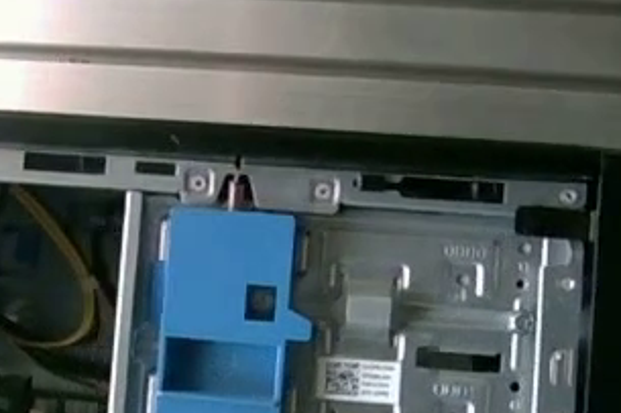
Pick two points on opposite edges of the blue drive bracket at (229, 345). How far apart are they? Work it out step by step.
True span ~ 3.9 cm
Edges: (159, 340), (285, 350)
Apparent span = sqrt((285 - 159)**2 + (350 - 340)**2) = 126 px
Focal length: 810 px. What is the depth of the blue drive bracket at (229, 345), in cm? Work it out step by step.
Depth = focal length * true span / apparent span = 810 * 3.9 / 126 = 25.1 cm
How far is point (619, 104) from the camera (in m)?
0.406
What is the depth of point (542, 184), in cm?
24.2
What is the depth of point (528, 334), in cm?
24.5
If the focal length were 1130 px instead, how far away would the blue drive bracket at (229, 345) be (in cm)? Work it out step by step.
Depth = focal length * true span / apparent span = 1130 * 3.9 / 126 = 35.0 cm
